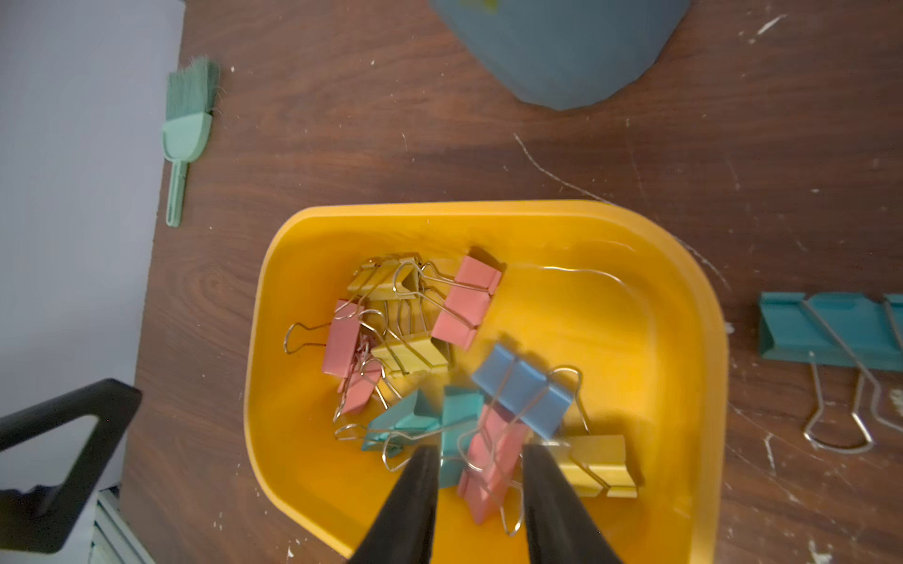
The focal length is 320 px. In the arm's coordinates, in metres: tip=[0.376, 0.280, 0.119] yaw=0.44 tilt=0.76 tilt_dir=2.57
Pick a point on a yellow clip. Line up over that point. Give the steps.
Yellow clip: at (590, 461)
Spot straight below the gripper: (539, 410)
Error right in the image ≈ 0.025 m
Error up in the image ≈ -0.020 m
Image right, in the arm's axes = (cos(yaw), sin(yaw)) = (cos(0.44), sin(0.44)) = (0.905, 0.426)
Image up, in the arm's axes = (-sin(yaw), cos(yaw)) = (-0.426, 0.905)
Move = error right · image right + error up · image up = 0.025 · (0.905, 0.426) + (-0.020) · (-0.426, 0.905) = (0.031, -0.007) m
Goal = tip + move = (0.376, 0.280) + (0.031, -0.007) = (0.407, 0.273) m
Length of the move = √(0.031² + (-0.007)²) = 0.032 m
Already lined up (within 0.02 m)? 0.032 ≥ 0.02, so no
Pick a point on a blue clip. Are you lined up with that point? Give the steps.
Blue clip: at (528, 382)
Spot straight below the gripper: (539, 410)
Error right in the image ≈ -0.006 m
Error up in the image ≈ 0.013 m
Image right, in the arm's axes = (cos(yaw), sin(yaw)) = (cos(0.44), sin(0.44)) = (0.905, 0.426)
Image up, in the arm's axes = (-sin(yaw), cos(yaw)) = (-0.426, 0.905)
Move = error right · image right + error up · image up = -0.006 · (0.905, 0.426) + 0.013 · (-0.426, 0.905) = (-0.011, 0.009) m
Goal = tip + move = (0.376, 0.280) + (-0.011, 0.009) = (0.365, 0.289) m
Length of the move = √((-0.011)² + 0.009²) = 0.014 m
Lined up (within 0.02 m)? 0.014 < 0.02, so yes
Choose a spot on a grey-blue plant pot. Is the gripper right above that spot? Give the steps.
Grey-blue plant pot: at (566, 51)
Spot straight below the gripper: (539, 410)
Error right in the image ≈ 0.030 m
Error up in the image ≈ 0.141 m
Image right, in the arm's axes = (cos(yaw), sin(yaw)) = (cos(0.44), sin(0.44)) = (0.905, 0.426)
Image up, in the arm's axes = (-sin(yaw), cos(yaw)) = (-0.426, 0.905)
Move = error right · image right + error up · image up = 0.030 · (0.905, 0.426) + 0.141 · (-0.426, 0.905) = (-0.033, 0.140) m
Goal = tip + move = (0.376, 0.280) + (-0.033, 0.140) = (0.343, 0.420) m
Length of the move = √((-0.033)² + 0.140²) = 0.144 m
Lined up (within 0.02 m)? 0.144 ≥ 0.02, so no
